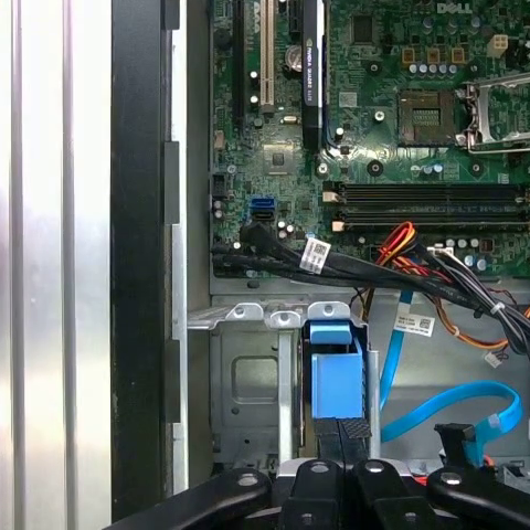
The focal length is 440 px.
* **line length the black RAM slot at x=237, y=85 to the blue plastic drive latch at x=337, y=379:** 9.1 inches
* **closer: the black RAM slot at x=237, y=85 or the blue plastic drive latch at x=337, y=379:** The blue plastic drive latch
